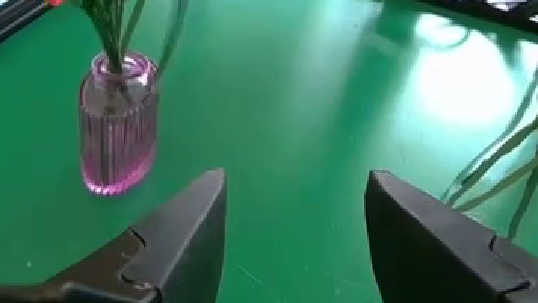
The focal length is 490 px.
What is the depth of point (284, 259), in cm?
29.8
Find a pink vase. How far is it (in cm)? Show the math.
Pixel: (118, 123)
Endpoints: (79, 124), (156, 124)
Apparent size = 156 - 79 = 77 px
True size ≈ 4.6 cm
Depth = focal length × true size / apparent size = 490 × 4.6 / 77 = 29.3 cm
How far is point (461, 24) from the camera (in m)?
0.620
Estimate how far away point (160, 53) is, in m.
0.452
